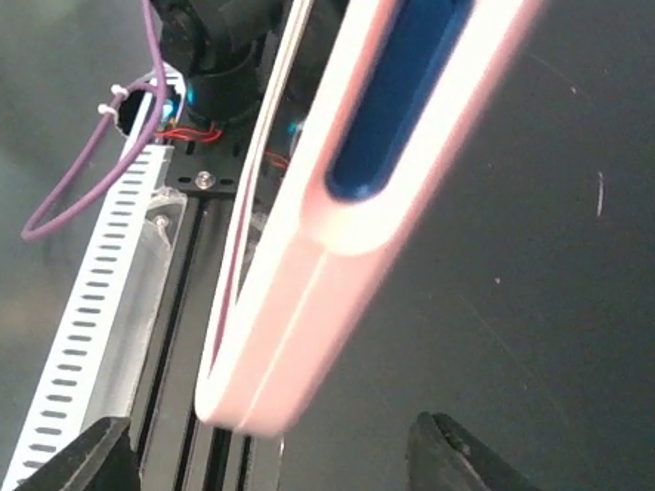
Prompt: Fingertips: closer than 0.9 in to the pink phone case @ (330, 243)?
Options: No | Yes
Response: No

